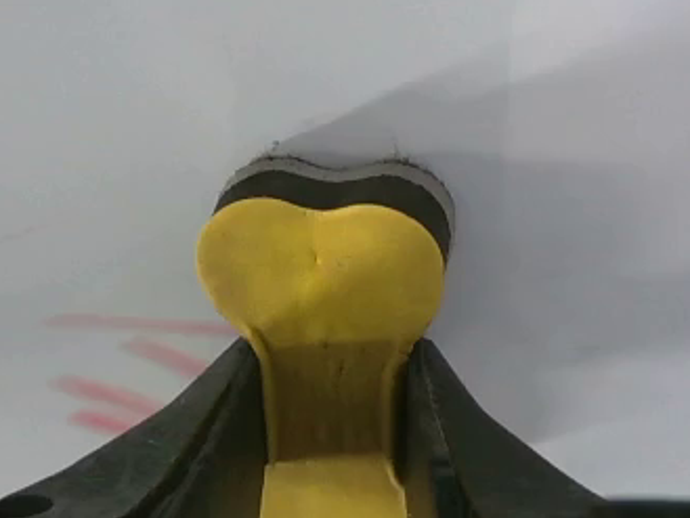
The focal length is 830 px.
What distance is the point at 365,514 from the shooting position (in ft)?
0.460

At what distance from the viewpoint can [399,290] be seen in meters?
0.118

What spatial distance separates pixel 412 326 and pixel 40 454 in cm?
9.2

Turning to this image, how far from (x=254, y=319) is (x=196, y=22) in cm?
4.5

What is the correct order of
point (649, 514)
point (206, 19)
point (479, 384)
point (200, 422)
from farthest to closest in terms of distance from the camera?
point (479, 384) → point (206, 19) → point (200, 422) → point (649, 514)

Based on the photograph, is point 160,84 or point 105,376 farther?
point 105,376

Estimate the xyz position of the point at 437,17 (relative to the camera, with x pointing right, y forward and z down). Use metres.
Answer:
(0.013, 0.118, -0.035)

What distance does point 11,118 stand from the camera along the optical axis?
13.4 centimetres

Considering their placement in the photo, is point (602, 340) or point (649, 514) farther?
point (602, 340)

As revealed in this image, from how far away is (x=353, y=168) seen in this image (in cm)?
12.9

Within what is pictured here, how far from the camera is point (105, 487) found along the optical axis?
3.21 inches

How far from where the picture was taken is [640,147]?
0.124 meters

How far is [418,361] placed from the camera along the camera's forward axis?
5.00 inches

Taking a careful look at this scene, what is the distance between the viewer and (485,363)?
147 mm

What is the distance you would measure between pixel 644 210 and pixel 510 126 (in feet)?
0.085

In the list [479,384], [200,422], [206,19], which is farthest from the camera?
[479,384]

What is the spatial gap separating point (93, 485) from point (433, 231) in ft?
0.186

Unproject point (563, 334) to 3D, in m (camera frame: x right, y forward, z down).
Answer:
(0.038, 0.142, 0.013)

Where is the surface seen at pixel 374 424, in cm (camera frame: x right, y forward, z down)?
(0.5, 12.9, 2.6)

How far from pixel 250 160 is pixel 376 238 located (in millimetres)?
29

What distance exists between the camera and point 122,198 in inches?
5.43

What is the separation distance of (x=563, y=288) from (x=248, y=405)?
0.057 m

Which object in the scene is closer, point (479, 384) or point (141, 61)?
point (141, 61)
